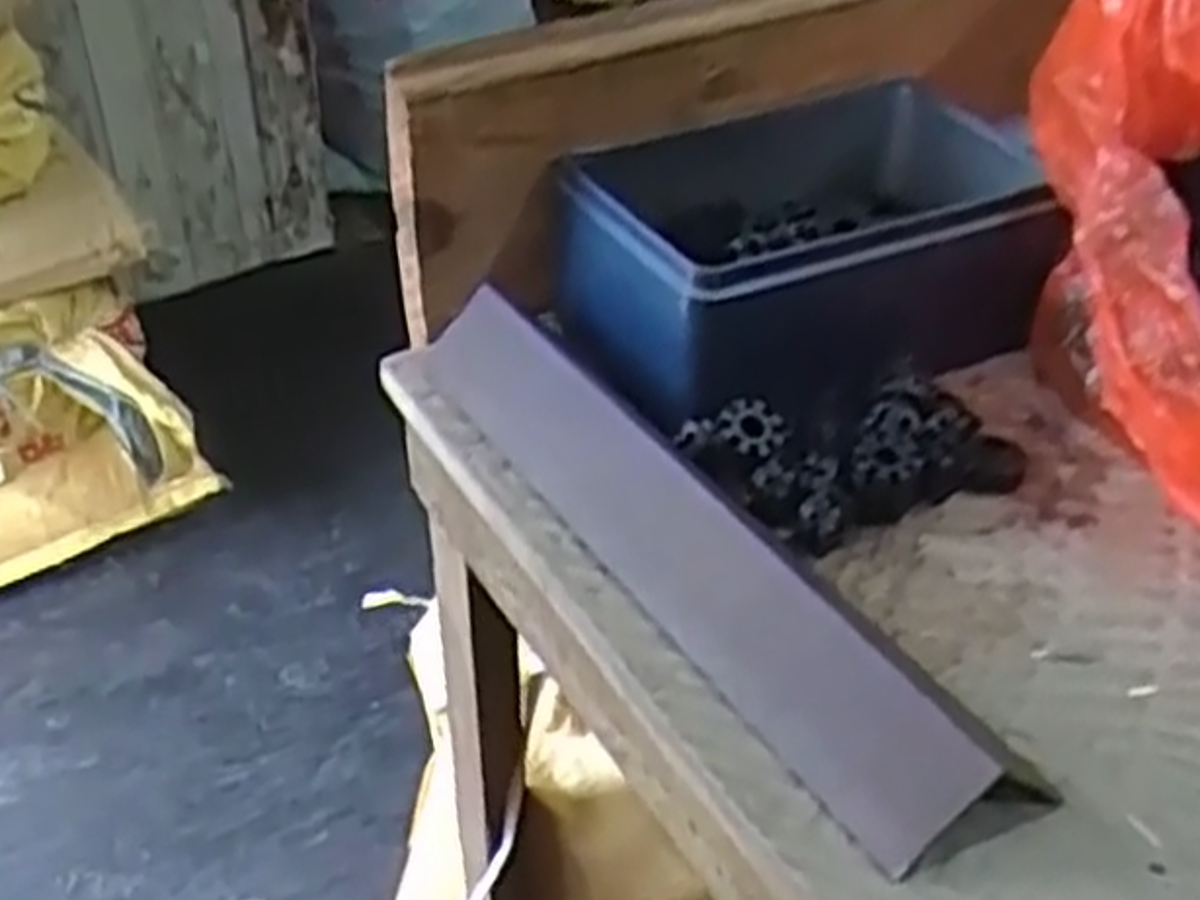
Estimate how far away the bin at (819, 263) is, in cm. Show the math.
Edges: (559, 321), (1056, 199)
Actual span ≈ 17.1 cm
Apparent span = √((1056 - 559)² + (321 - 199)²) = 512 px
Focal length ≈ 1420 px
Depth = focal length · actual span / apparent span = 1420 · 17.1 / 512 = 47.4 cm
